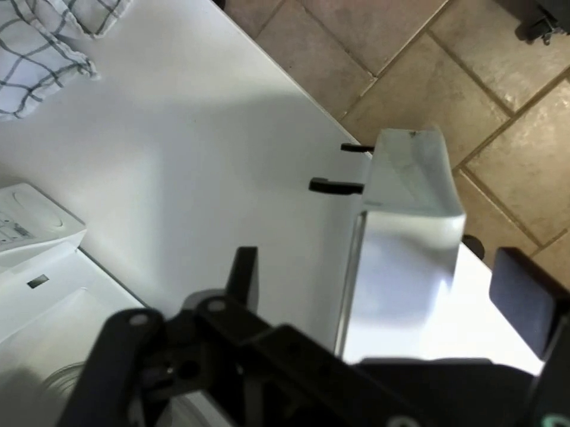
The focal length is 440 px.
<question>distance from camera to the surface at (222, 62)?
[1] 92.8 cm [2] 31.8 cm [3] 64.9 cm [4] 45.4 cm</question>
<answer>[4]</answer>
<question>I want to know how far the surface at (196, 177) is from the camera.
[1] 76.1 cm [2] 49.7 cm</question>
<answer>[2]</answer>
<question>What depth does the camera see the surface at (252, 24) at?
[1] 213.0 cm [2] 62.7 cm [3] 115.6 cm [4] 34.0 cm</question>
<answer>[3]</answer>
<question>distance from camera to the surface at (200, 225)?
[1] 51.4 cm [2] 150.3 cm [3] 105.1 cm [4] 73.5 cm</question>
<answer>[1]</answer>
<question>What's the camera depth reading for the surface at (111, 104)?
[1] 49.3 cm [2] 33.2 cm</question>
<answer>[1]</answer>
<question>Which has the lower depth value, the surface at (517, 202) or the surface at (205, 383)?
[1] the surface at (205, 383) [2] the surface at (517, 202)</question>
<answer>[1]</answer>
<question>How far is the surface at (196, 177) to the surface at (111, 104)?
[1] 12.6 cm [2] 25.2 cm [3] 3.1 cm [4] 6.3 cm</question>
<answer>[1]</answer>
